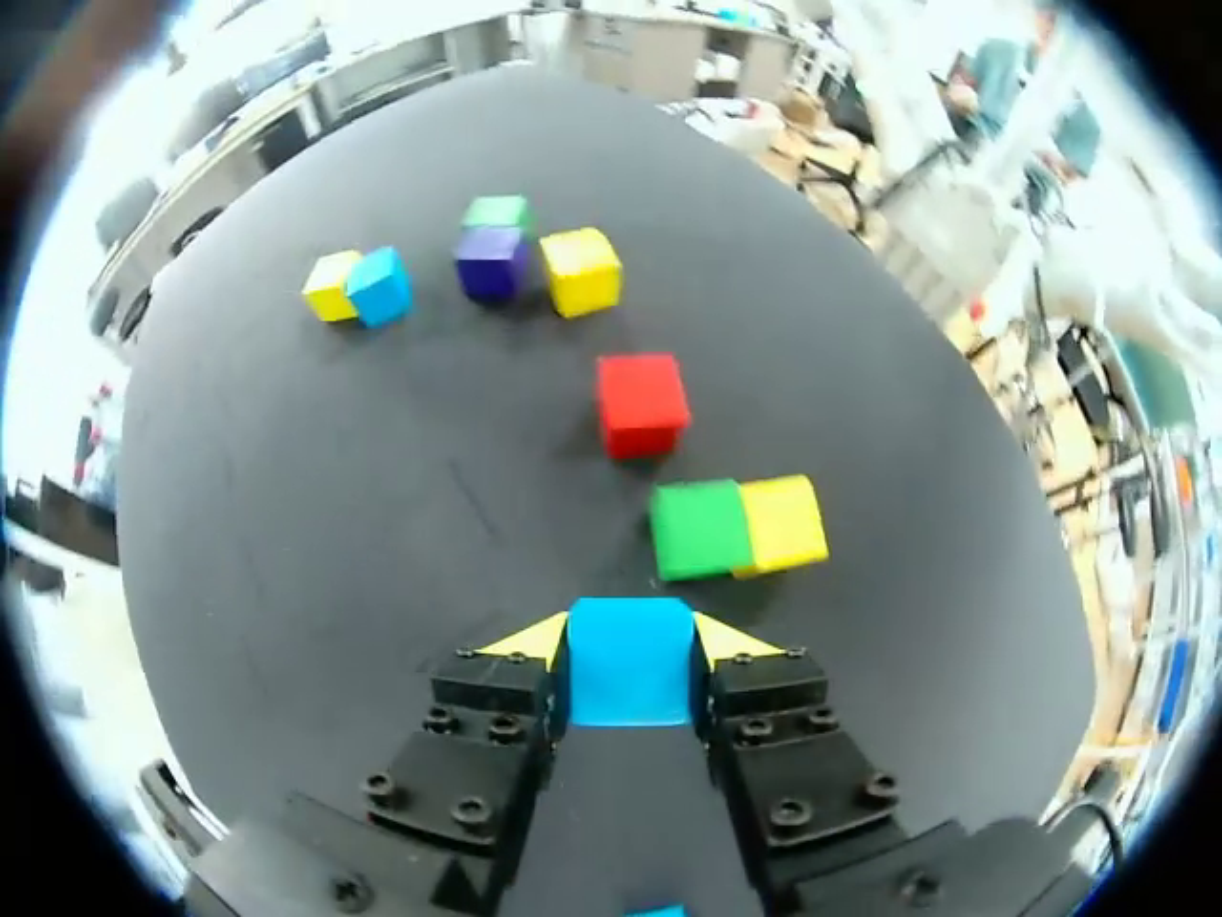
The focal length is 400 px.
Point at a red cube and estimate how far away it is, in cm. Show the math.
Position in the image: (642, 402)
Edges: (600, 410), (683, 398)
Span in the image = √((683 - 600)² + (410 - 398)²) = 84 px
Real span ≈ 3.2 cm
Depth = focal length · real span / span in the image = 400 · 3.2 / 84 = 15.2 cm
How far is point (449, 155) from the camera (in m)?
0.256
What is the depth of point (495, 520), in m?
0.162
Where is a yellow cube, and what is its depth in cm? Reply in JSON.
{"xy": [583, 262], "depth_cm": 17.3}
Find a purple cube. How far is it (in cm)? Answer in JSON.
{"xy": [489, 256], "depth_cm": 17.1}
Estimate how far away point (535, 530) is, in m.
0.162
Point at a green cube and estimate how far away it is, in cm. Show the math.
Position in the image: (697, 520)
Edges: (694, 483), (706, 576)
Span in the image = √((706 - 694)² + (576 - 483)²) = 94 px
Real span ≈ 3.3 cm
Depth = focal length · real span / span in the image = 400 · 3.3 / 94 = 14.0 cm
